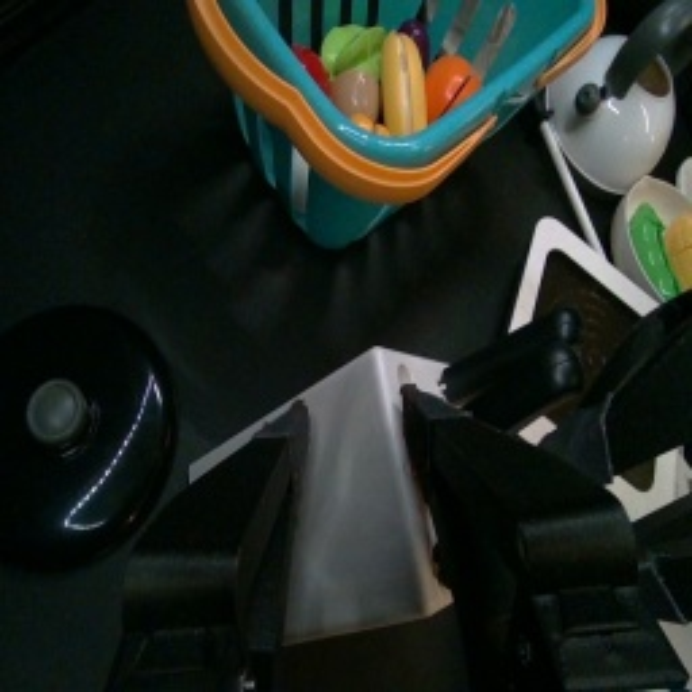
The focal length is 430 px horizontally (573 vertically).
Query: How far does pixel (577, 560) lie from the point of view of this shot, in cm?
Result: 7.1
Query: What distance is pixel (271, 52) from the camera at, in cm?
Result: 18.2
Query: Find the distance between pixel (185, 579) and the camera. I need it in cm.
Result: 6.9
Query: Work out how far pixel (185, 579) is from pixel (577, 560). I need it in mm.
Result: 65
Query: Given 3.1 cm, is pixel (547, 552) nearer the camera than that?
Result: No.
